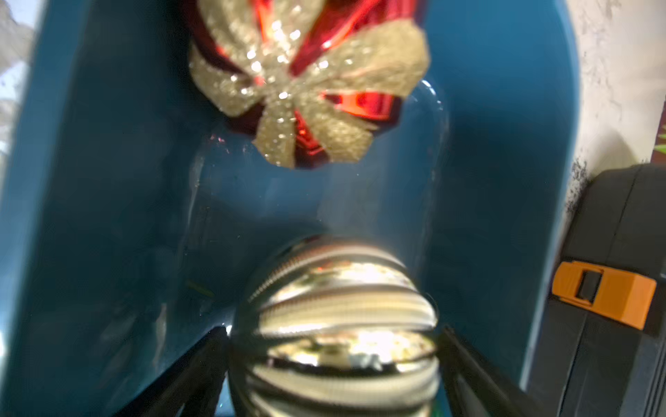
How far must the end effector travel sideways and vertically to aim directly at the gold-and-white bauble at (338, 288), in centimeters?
Right: 0.1 centimetres, up: 3.8 centimetres
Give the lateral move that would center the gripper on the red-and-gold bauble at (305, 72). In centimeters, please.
Left: 0.6 centimetres
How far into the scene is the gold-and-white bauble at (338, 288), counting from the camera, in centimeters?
6.8 centimetres
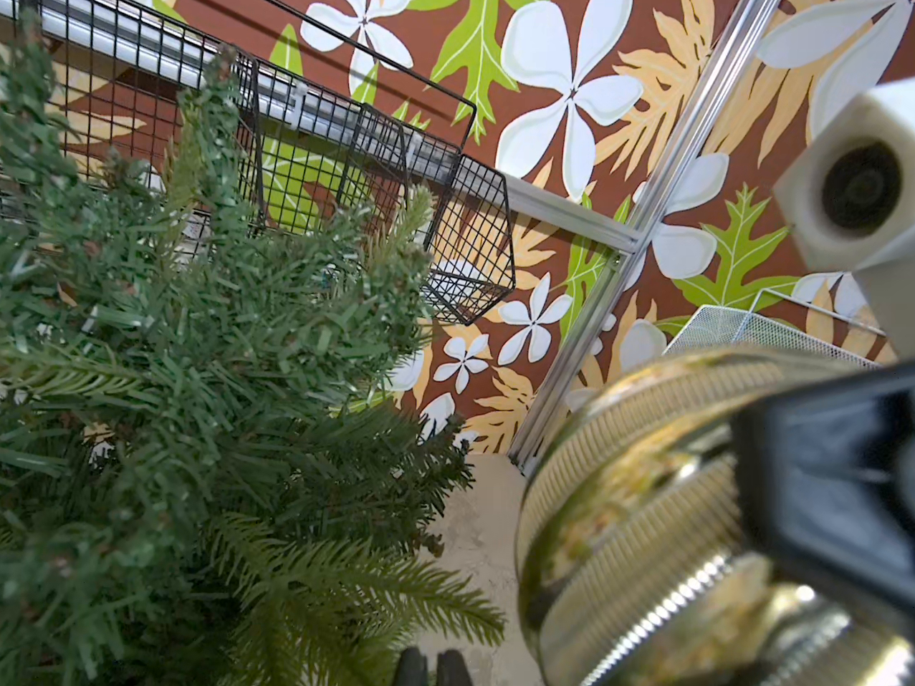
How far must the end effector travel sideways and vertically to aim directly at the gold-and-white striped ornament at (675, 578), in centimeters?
Right: 3.0 centimetres, up: 4.4 centimetres
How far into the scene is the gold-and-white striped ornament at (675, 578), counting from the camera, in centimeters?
5.8 centimetres
